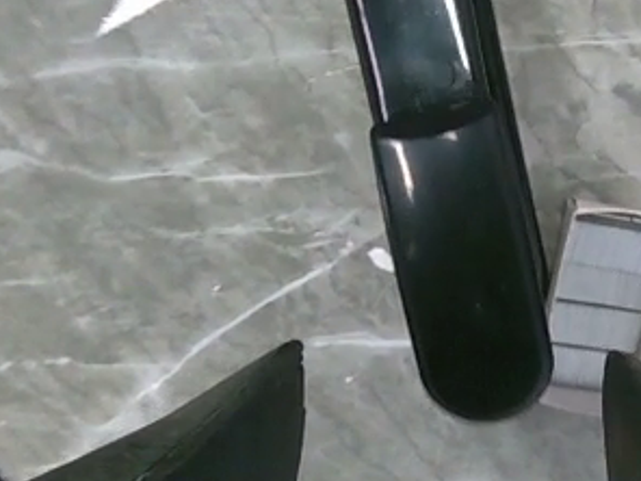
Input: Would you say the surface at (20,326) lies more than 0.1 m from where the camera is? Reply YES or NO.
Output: YES.
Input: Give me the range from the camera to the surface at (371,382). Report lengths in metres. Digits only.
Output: 0.246
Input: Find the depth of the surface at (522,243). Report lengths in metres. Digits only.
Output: 0.161
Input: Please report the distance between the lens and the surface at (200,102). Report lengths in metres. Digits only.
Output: 0.225
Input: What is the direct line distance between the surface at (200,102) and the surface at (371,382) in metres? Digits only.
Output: 0.090
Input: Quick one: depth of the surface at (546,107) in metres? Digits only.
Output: 0.213
